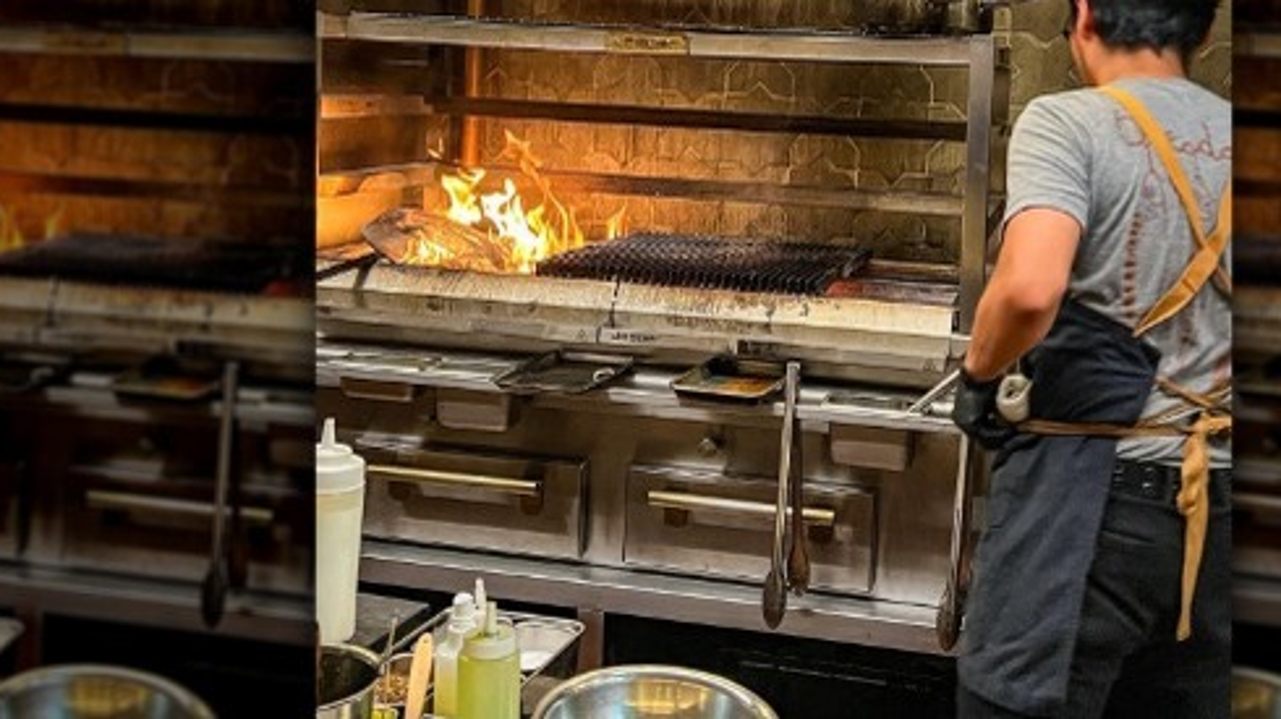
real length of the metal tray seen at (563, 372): 20 centimeters.
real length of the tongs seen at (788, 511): 38 centimeters.
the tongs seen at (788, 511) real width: 4 centimeters.
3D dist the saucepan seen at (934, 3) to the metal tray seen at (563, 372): 76 centimeters.
